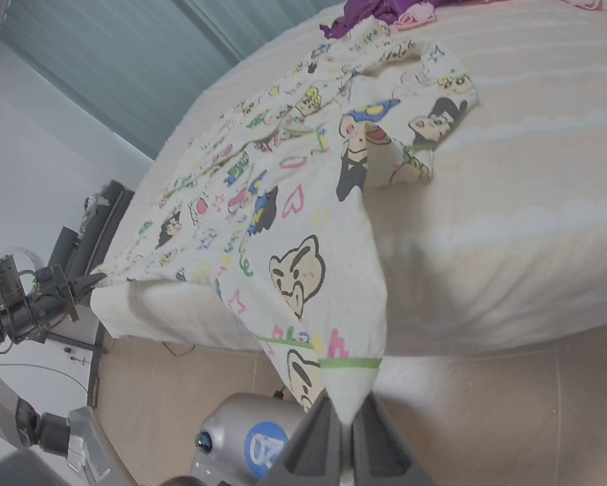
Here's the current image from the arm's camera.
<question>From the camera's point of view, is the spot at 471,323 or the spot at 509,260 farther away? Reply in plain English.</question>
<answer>My answer is the spot at 471,323.</answer>
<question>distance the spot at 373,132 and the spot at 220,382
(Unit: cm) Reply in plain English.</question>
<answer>Roughly 92.6 cm.</answer>
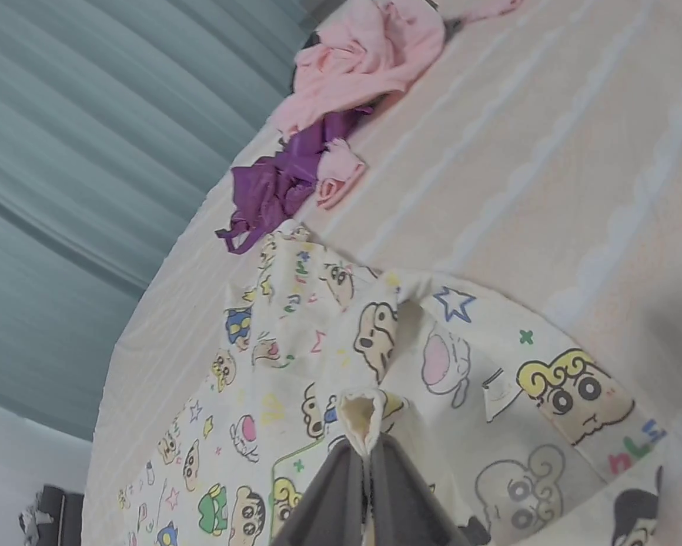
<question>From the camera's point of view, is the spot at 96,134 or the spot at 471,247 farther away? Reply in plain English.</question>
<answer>My answer is the spot at 96,134.</answer>
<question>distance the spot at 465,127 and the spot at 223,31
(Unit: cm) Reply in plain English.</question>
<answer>Roughly 150.7 cm.</answer>
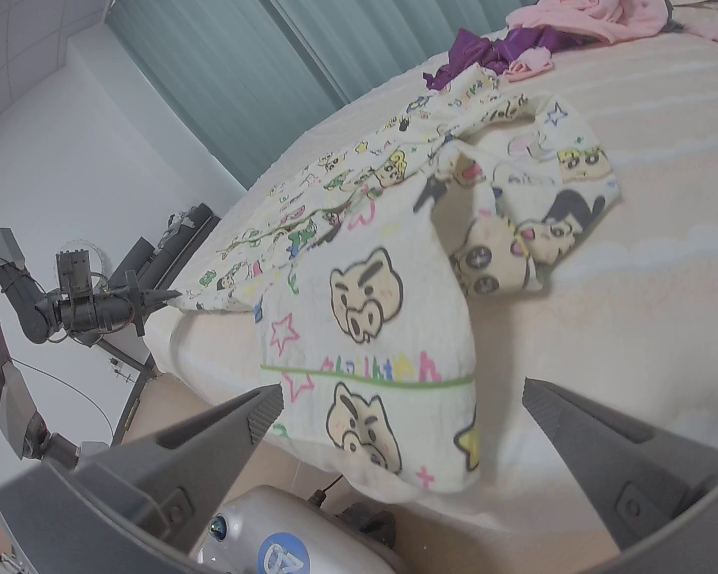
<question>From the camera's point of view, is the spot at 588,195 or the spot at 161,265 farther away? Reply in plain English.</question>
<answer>My answer is the spot at 161,265.</answer>
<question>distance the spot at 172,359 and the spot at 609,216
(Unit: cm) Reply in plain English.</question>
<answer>Roughly 53.9 cm.</answer>
